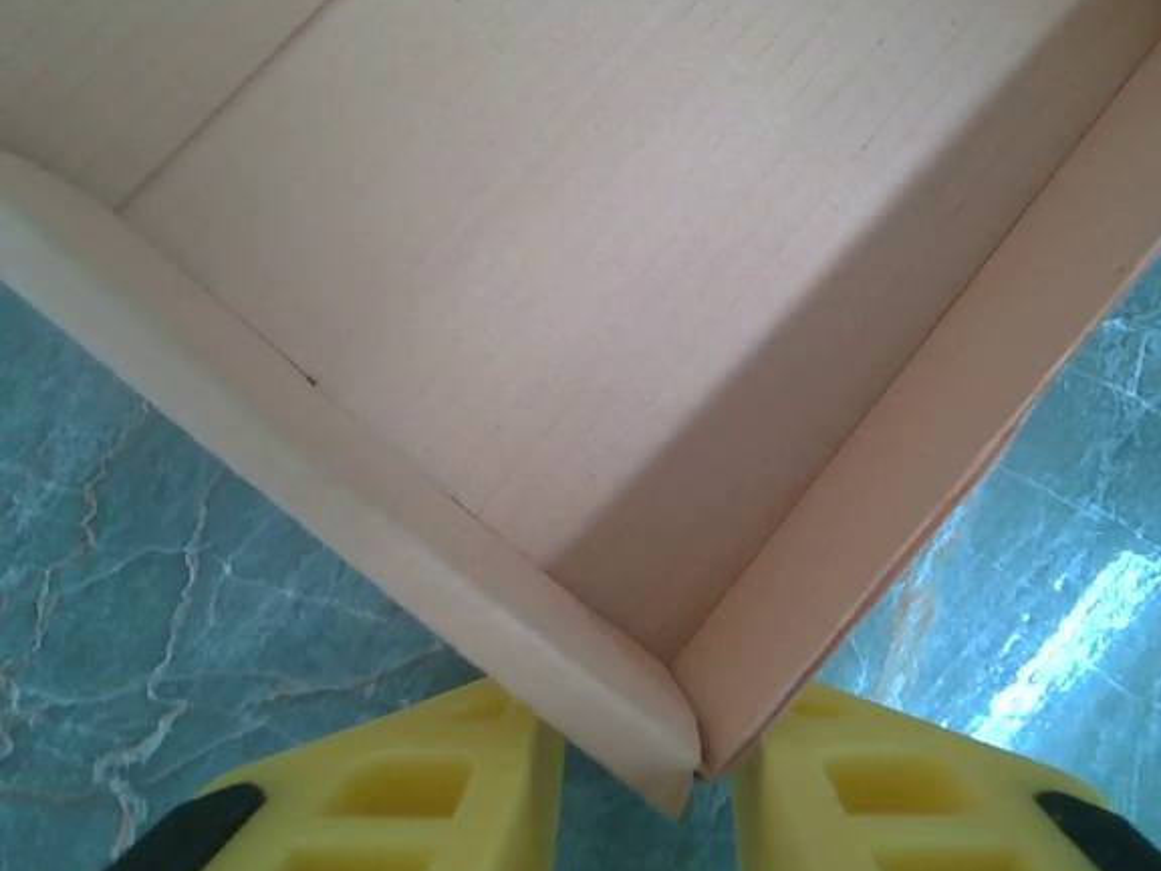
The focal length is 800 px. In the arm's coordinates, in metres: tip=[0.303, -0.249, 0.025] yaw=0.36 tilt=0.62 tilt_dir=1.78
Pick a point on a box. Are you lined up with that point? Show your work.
Box: pixel (619, 273)
Going straight down, the gripper lands at: (645, 704)
Error right in the picture ≈ -0.002 m
Error up in the picture ≈ 0.057 m
Picture right, in the arm's axes = (cos(yaw), sin(yaw)) = (cos(0.36), sin(0.36)) = (0.936, 0.352)
Picture up, in the arm's axes = (-sin(yaw), cos(yaw)) = (-0.352, 0.936)
Move = error right × picture right + error up × picture up = -0.002 × (0.936, 0.352) + 0.057 × (-0.352, 0.936) = (-0.022, 0.053) m
New position = tip + move = (0.303, -0.249) + (-0.022, 0.053) = (0.281, -0.196) m
Length of the move = √((-0.022)² + 0.053²) = 0.057 m
Lined up (within 0.02 m)? 0.057 ≥ 0.02, so no
